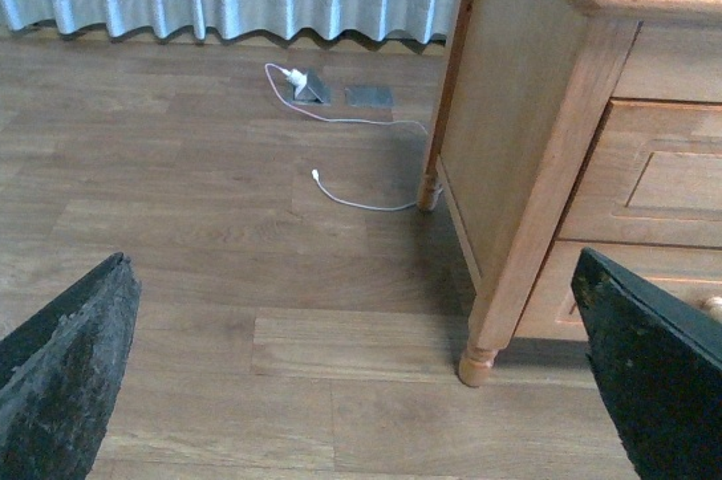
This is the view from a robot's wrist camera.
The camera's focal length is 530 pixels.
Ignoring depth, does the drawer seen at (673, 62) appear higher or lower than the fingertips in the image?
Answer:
The drawer seen at (673, 62) is higher in the image.
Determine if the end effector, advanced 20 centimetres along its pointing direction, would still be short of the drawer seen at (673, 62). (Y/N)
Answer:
Y
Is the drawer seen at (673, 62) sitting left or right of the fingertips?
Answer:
It's right for the drawer seen at (673, 62).
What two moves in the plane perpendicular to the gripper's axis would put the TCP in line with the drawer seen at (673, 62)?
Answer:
Move 28.6 centimetres right and 6.4 centimetres down.
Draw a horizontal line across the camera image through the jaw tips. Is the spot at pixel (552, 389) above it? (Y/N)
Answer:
N.
